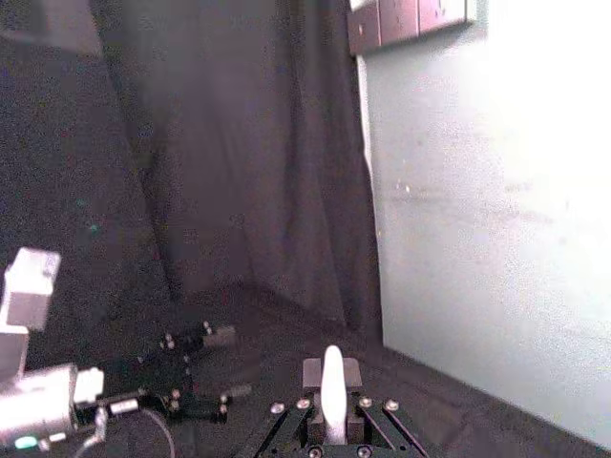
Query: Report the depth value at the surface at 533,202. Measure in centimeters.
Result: approx. 63.8 cm
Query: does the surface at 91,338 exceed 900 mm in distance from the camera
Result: no
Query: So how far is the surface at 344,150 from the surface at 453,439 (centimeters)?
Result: approx. 61.8 cm
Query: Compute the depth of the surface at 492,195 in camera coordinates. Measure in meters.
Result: approx. 0.689 m
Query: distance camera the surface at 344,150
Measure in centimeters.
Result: approx. 85.6 cm
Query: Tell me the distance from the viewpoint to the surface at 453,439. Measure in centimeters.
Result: approx. 38.8 cm
